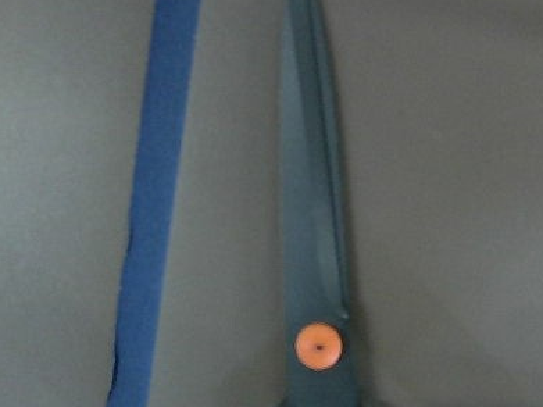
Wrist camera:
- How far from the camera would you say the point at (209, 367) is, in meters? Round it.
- 0.15 meters from the camera.
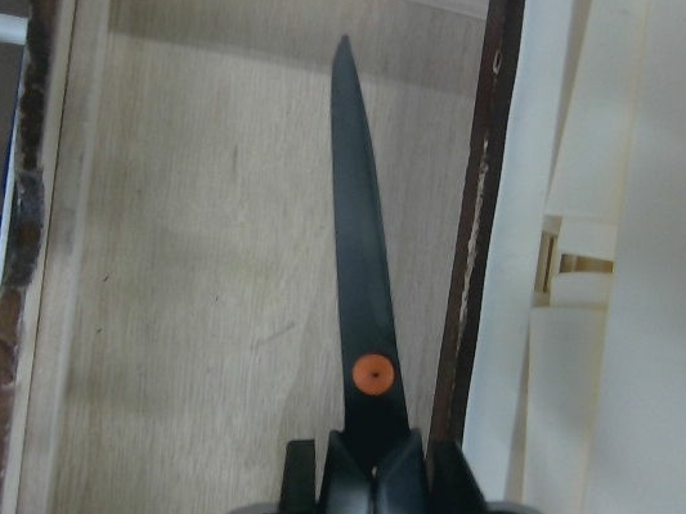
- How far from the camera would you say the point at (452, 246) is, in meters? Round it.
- 0.33 meters from the camera.
